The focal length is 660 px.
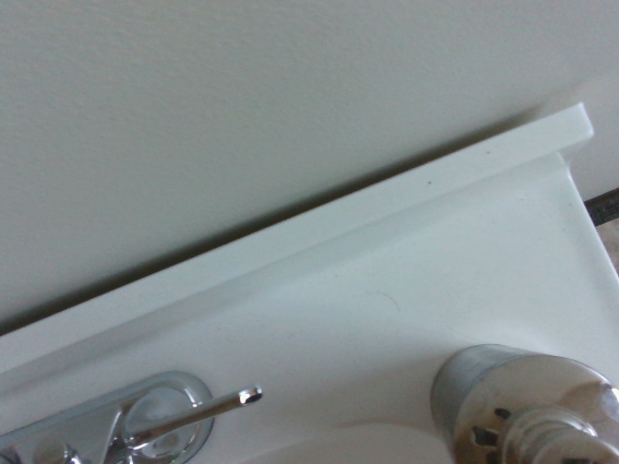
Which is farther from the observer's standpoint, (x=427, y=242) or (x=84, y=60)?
(x=427, y=242)

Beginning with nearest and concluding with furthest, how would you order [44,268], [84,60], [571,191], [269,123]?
[84,60]
[269,123]
[44,268]
[571,191]

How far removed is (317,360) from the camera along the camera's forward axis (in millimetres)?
361

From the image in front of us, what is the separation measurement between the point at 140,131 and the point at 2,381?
212 millimetres

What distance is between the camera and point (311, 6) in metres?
0.160

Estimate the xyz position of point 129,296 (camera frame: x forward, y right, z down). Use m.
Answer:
(0.319, -0.086, 0.031)

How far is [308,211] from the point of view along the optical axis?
1.141 feet

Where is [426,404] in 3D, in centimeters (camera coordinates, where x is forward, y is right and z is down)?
(35.3, 6.1, 9.1)

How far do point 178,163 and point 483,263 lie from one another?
0.199 metres

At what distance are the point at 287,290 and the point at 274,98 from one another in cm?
18.2

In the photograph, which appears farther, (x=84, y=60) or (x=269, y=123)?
(x=269, y=123)

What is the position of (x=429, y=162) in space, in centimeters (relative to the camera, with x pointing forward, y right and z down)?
(34.3, 6.2, -3.6)

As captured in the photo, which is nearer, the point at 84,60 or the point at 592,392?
the point at 84,60

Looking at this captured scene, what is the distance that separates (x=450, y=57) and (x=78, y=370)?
26.7 centimetres

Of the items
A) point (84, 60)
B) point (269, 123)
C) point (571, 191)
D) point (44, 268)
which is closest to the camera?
point (84, 60)

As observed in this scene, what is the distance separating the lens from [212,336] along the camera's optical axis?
36.7cm

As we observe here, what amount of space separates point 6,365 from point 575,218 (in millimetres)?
300

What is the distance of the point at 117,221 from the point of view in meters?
0.257

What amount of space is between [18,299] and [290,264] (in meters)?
0.132

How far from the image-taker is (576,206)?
35.9 cm

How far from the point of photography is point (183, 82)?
172 mm

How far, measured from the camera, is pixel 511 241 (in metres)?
0.360

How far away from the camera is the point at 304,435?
0.357 meters
